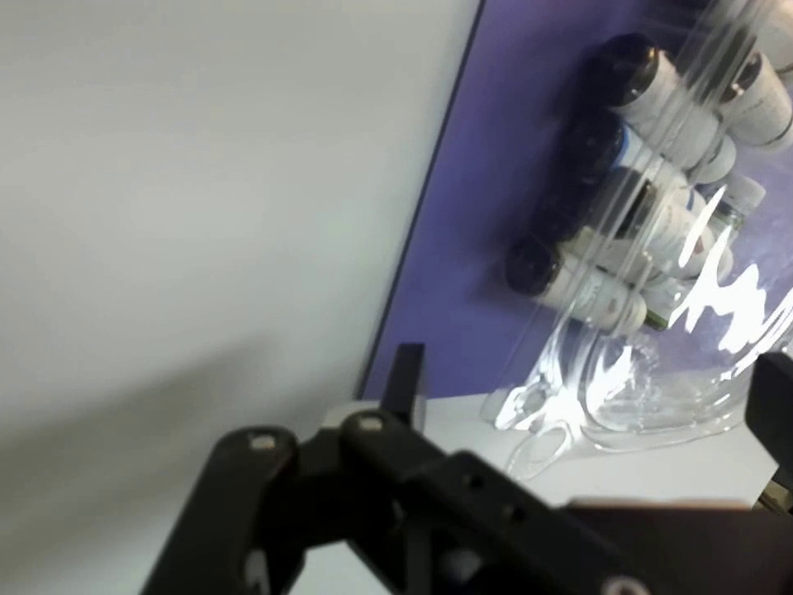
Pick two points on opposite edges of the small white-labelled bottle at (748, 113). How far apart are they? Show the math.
Actual size ≈ 2.6 cm
Edges: (728, 126), (786, 90)
Size in pixels = √((786 − 728)² + (126 − 90)²) = 68 px
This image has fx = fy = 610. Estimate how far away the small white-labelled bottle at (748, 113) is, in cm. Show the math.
Distance = focal length × actual size / size in pixels = 610 × 2.6 / 68 = 23.3 cm
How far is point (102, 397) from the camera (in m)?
0.18
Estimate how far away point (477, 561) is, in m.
0.08
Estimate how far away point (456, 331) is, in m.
0.25
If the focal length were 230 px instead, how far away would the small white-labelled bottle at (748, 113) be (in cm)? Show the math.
Distance = focal length × actual size / size in pixels = 230 × 2.6 / 68 = 8.8 cm
